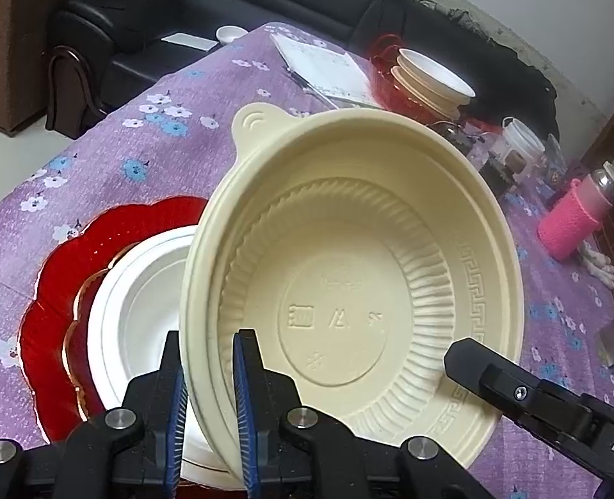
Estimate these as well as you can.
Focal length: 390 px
I want to know how far the cream plastic bowl seen at (350, 281) is from the camera. Report lengths in meters. Just the number.
0.166
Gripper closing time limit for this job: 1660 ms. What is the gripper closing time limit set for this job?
1660 ms
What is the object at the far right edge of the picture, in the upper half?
It is a bottle or flask with a pink cover around it.
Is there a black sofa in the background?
Yes, a black sofa stands behind the table.
Looking at this photo, would you say the spot at (105, 173) is nearer to the camera than the white bowl seen at (139, 307)?
No
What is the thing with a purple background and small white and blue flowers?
It is a cloth covering the table.
Is the spot at (18, 111) further away from the camera than the red scalloped plate seen at (49, 307)?
Yes
